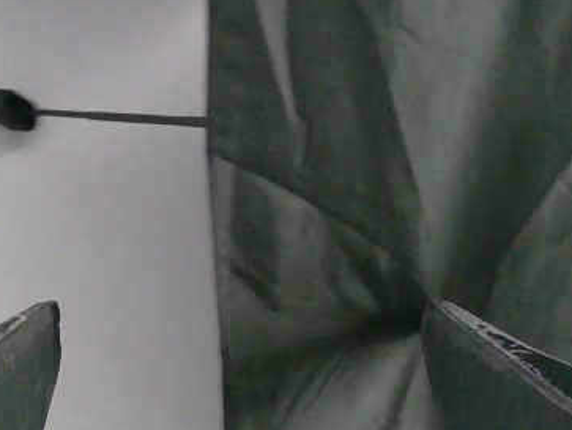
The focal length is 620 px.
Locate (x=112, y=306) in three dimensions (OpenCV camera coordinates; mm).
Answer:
(-149, 78, 517)

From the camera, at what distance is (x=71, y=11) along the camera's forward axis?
0.636 m

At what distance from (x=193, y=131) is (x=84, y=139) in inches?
5.77

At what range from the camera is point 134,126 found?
628 millimetres

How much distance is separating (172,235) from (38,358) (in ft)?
1.563

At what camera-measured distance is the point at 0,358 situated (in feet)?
0.347

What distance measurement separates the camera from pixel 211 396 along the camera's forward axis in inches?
21.60

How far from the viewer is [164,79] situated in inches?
27.26

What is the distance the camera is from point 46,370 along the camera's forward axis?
0.132 m

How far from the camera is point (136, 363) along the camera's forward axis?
0.509m

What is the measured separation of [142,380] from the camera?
19.93 inches

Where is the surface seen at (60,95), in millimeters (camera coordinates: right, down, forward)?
(-215, -114, 577)

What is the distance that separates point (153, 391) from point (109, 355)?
0.050m

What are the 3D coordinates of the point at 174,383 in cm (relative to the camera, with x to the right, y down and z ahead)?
(-9.8, 14.7, 52.6)

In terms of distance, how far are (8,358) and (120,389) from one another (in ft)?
1.327

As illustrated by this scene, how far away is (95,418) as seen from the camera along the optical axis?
46.2 centimetres

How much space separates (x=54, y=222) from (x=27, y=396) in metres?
0.419

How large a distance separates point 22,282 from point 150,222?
0.482 ft
